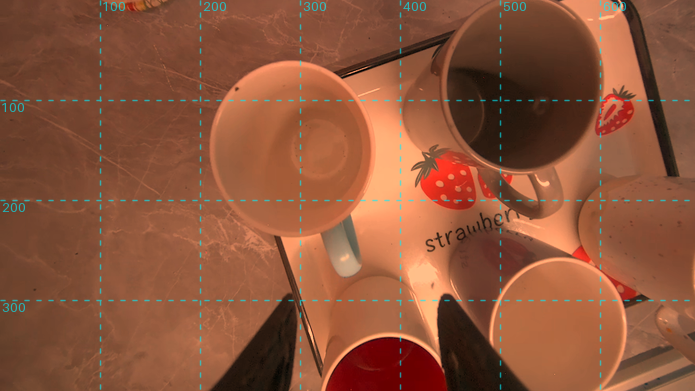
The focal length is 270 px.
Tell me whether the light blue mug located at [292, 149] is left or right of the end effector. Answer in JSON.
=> {"answer": "left"}
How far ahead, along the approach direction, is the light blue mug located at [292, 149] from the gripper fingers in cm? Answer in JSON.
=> {"answer_cm": 14.9}
